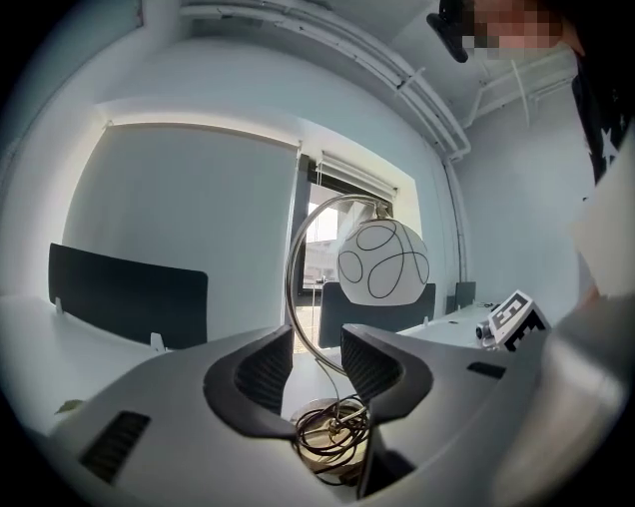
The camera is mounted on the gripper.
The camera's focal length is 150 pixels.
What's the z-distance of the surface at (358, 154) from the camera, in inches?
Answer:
31.1 inches
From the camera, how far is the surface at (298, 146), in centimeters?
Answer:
71.9 centimeters
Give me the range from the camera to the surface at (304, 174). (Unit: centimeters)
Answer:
81.7 centimeters
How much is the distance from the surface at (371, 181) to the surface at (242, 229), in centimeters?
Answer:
90.4 centimeters
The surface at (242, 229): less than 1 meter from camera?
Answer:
Yep
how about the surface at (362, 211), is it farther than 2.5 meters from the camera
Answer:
Nope
